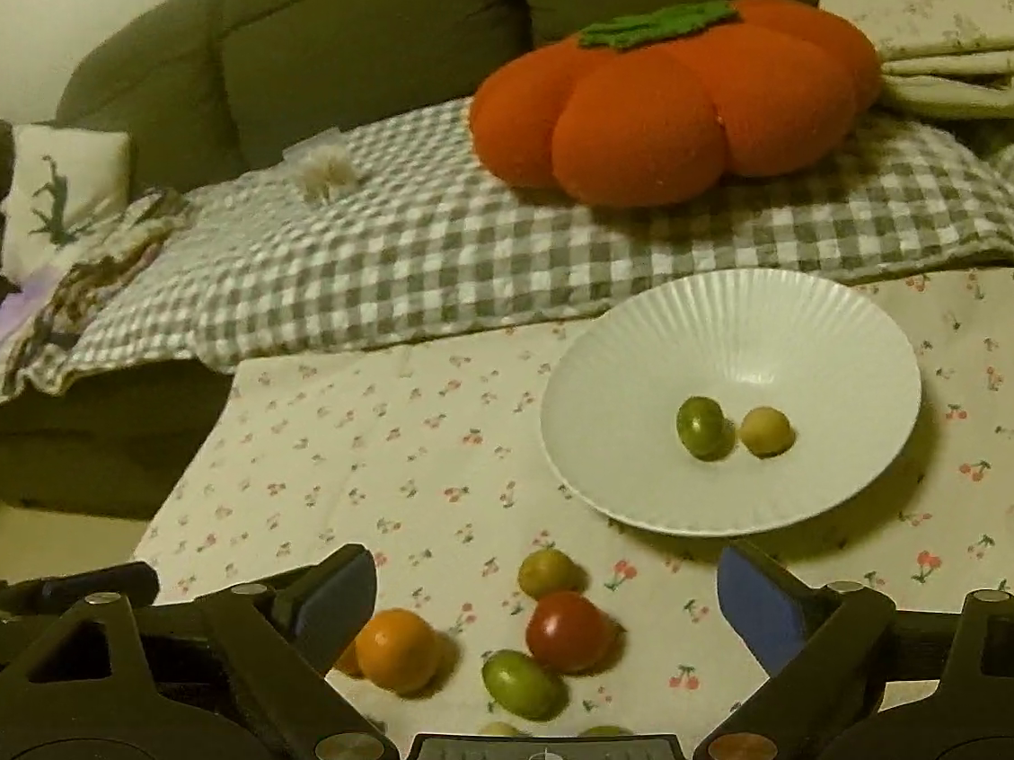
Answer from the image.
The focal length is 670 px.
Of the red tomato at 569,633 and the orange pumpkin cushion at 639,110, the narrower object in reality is the red tomato.
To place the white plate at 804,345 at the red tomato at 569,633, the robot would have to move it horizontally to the left in the image.
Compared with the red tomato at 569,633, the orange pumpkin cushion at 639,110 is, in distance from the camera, farther.
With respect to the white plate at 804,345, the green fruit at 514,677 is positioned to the left in the frame.
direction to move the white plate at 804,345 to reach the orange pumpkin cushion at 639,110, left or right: left
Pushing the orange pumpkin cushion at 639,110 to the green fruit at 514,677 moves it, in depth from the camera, closer
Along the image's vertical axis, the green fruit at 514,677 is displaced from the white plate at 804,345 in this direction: down.
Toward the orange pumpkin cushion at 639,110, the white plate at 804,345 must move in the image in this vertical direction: up.
